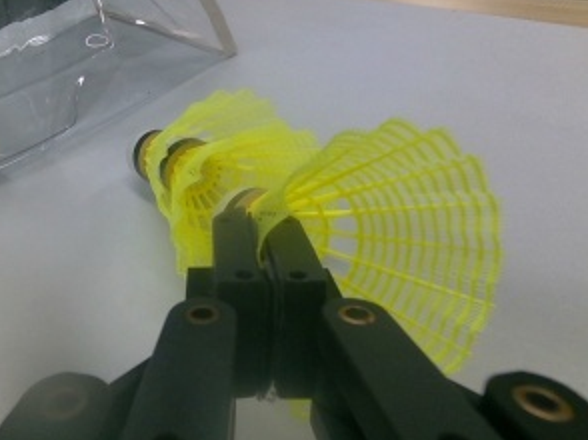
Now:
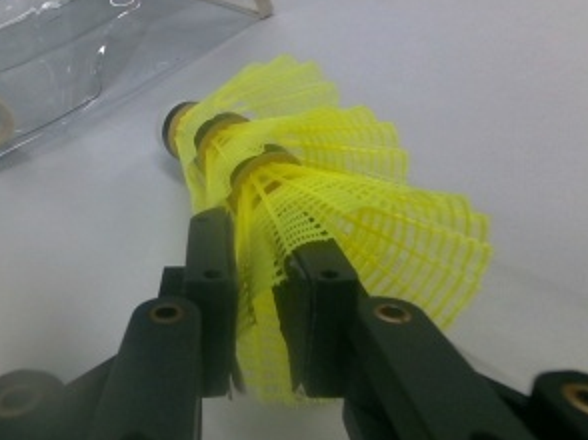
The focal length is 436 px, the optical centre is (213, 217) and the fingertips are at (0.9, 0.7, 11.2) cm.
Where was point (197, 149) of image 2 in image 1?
[162, 170]
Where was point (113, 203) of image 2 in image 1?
[85, 219]
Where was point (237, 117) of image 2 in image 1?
[196, 141]
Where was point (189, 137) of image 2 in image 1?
[156, 160]
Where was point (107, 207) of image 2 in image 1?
[79, 223]
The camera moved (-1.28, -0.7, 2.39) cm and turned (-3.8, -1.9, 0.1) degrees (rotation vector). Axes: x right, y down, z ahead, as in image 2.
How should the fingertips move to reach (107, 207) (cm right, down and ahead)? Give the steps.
In image 1: (79, 223)
Lens distortion: small
With the camera's turn undone = (79, 223) rotated by (3.8, 1.9, -0.1) degrees = (95, 194)
Parallax in y = 194 - 207 = -13 px
Pixels from centre = 194 - 217 = -23 px
Depth = (focal length × move down - pixels from centre × move ahead) / parallax = (436 × (-0.7) - (-23) × 2.39) / (-13) = (-305.2 - (-54.97)) / (-13) = -250.23 / (-13) = 19.2 cm
Right of the camera = (x - centre x) × depth / focal length = (107 - 213) × 19.2 / 436 = -4.7 cm
Down from the camera = (y - centre y) × depth / focal length = (207 - 217) × 19.2 / 436 = -0.4 cm
Offset = (right, down, depth) - fingertips = (-4.7, -0.4, 19.2) - (0.9, 0.7, 11.2) = (-5.6, -1.1, 8.0) cm
Would closing now pinch that exact spot? no
